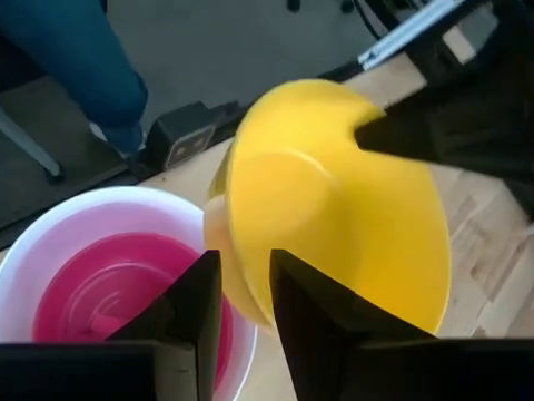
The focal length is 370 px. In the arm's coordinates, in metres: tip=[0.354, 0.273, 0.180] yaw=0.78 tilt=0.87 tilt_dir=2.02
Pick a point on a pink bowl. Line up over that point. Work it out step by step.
Pink bowl: at (99, 295)
Where the gripper would land: (138, 330)
Gap right in the image ≈ -0.031 m
Gap up in the image ≈ 0.021 m
Image right, in the arm's axes = (cos(yaw), sin(yaw)) = (cos(0.78), sin(0.78)) = (0.711, 0.703)
Image up, in the arm's axes = (-sin(yaw), cos(yaw)) = (-0.703, 0.711)
Move = gap right × image right + gap up × image up = -0.031 × (0.711, 0.703) + 0.021 × (-0.703, 0.711) = (-0.037, -0.007) m
Target = tip + move = (0.354, 0.273) + (-0.037, -0.007) = (0.317, 0.266) m
Distance to move = √((-0.037)² + (-0.007)²) = 0.038 m
Lined up before the move (within 0.02 m)? 0.038 ≥ 0.02, so no
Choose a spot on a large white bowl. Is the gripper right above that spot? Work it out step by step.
Large white bowl: at (65, 217)
Where the gripper would land: (138, 330)
Gap right in the image ≈ -0.060 m
Gap up in the image ≈ 0.057 m
Image right, in the arm's axes = (cos(yaw), sin(yaw)) = (cos(0.78), sin(0.78)) = (0.711, 0.703)
Image up, in the arm's axes = (-sin(yaw), cos(yaw)) = (-0.703, 0.711)
Move = gap right × image right + gap up × image up = -0.060 × (0.711, 0.703) + 0.057 × (-0.703, 0.711) = (-0.083, -0.002) m
Target = tip + move = (0.354, 0.273) + (-0.083, -0.002) = (0.271, 0.271) m
Distance to move = √((-0.083)² + (-0.002)²) = 0.083 m
Lined up (within 0.02 m)? 0.083 ≥ 0.02, so no
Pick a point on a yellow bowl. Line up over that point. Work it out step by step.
Yellow bowl: at (332, 212)
Where the gripper would land: (138, 330)
Gap right in the image ≈ 0.075 m
Gap up in the image ≈ 0.050 m
Image right, in the arm's axes = (cos(yaw), sin(yaw)) = (cos(0.78), sin(0.78)) = (0.711, 0.703)
Image up, in the arm's axes = (-sin(yaw), cos(yaw)) = (-0.703, 0.711)
Move = gap right × image right + gap up × image up = 0.075 × (0.711, 0.703) + 0.050 × (-0.703, 0.711) = (0.018, 0.088) m
Target = tip + move = (0.354, 0.273) + (0.018, 0.088) = (0.372, 0.361) m
Distance to move = √(0.018² + 0.088²) = 0.090 m
Lined up before the move (within 0.02 m)? 0.090 ≥ 0.02, so no
